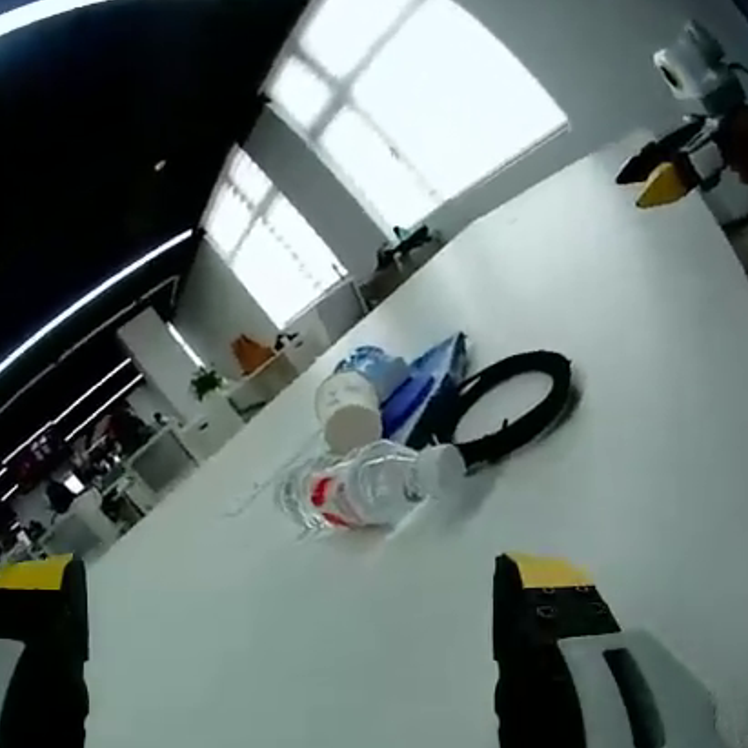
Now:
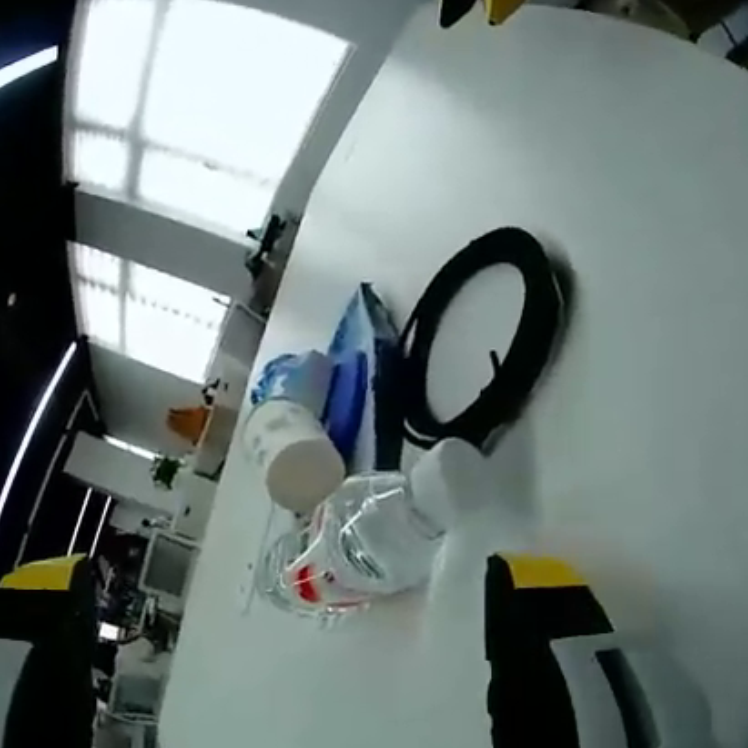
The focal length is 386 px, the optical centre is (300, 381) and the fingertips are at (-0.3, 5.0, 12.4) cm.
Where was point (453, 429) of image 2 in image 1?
[458, 447]
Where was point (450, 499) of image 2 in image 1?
[437, 480]
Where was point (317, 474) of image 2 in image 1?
[362, 432]
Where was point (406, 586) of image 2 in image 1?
[378, 523]
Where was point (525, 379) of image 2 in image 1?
[513, 441]
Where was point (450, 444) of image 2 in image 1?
[450, 449]
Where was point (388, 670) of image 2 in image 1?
[334, 575]
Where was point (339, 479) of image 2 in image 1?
[376, 439]
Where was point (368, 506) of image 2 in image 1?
[390, 459]
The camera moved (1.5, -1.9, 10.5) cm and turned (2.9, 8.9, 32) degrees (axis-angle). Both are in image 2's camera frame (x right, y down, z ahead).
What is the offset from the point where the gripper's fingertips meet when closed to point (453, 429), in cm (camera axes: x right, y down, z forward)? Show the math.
In image 1: (458, 447)
Lens distortion: too large to triangulate
Depth ≈ 17.8 cm
Right of the camera ≈ 7.5 cm
Down from the camera ≈ 2.4 cm
Offset = (right, down, depth) - fingertips = (7.5, 2.4, 17.8) - (-0.3, 5.0, 12.4) = (7.8, -2.6, 5.4) cm
Between the fingers? no
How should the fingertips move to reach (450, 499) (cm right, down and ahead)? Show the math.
In image 1: (437, 480)
Lens distortion: too large to triangulate
Depth ≈ 13.6 cm
Right of the camera ≈ 5.8 cm
Down from the camera ≈ 4.6 cm
Offset = (right, down, depth) - fingertips = (5.8, 4.6, 13.6) - (-0.3, 5.0, 12.4) = (6.1, -0.4, 1.2) cm
Between the fingers? no
